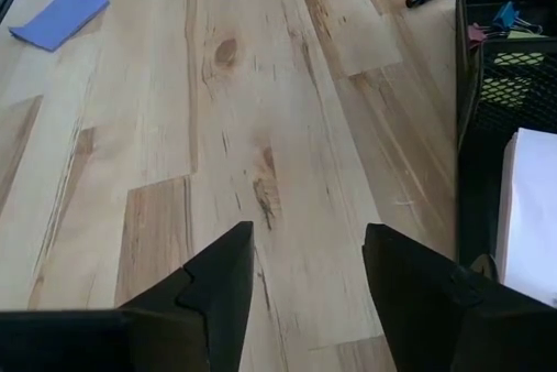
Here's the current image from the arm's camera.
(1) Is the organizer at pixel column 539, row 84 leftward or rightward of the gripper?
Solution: right
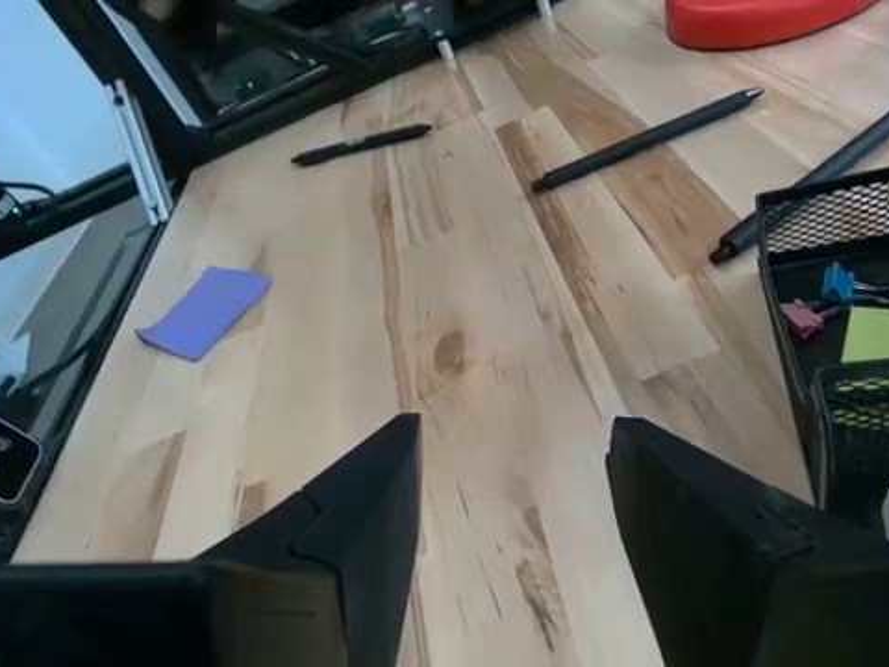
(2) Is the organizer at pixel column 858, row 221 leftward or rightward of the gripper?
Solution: right
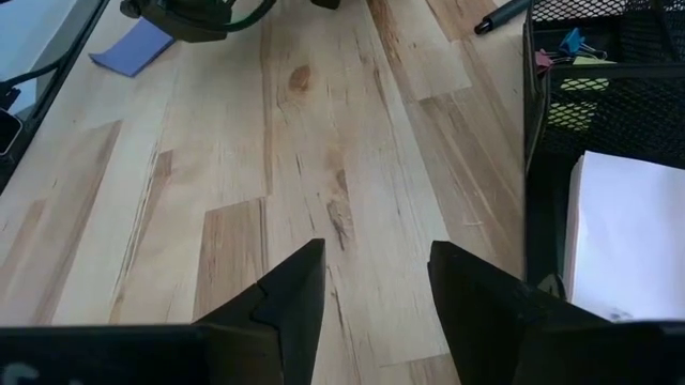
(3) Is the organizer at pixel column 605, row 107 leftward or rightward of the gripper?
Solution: right
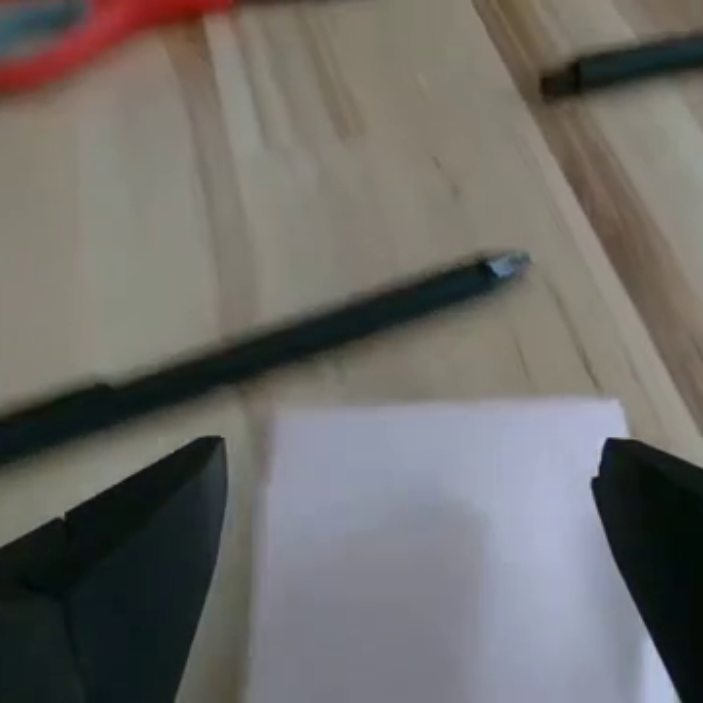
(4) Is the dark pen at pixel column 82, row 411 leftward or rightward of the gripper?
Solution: left
